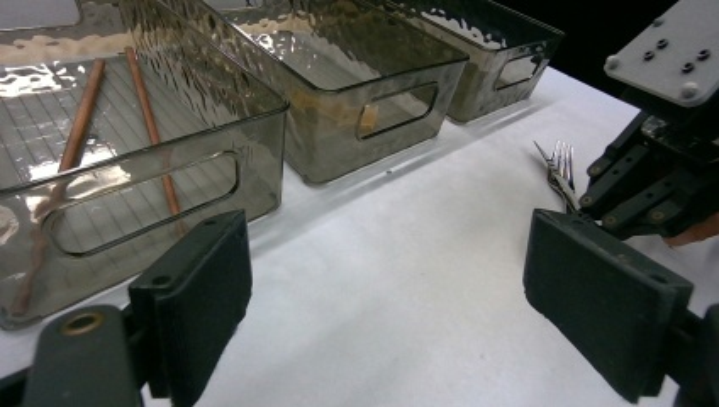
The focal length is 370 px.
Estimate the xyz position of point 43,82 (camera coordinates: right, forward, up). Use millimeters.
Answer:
(-260, 301, 100)

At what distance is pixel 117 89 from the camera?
12.19 inches

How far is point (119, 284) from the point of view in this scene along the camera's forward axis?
0.608ft

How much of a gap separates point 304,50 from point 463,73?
200 millimetres

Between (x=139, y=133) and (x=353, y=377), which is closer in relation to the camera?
(x=353, y=377)

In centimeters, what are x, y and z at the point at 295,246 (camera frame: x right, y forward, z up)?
(-3.8, 22.5, -2.7)

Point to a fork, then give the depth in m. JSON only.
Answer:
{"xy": [562, 165], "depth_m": 0.346}

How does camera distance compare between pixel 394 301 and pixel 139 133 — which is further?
pixel 139 133

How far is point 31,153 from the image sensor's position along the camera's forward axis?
0.241m

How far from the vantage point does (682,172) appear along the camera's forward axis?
0.648 ft

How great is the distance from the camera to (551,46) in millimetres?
393

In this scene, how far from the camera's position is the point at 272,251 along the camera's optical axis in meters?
0.219

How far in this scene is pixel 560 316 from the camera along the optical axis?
0.085 m

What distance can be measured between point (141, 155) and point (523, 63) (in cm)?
36.1

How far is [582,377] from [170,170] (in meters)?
0.232

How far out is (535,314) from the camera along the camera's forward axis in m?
0.217

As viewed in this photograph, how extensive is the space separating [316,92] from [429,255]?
12.3 cm
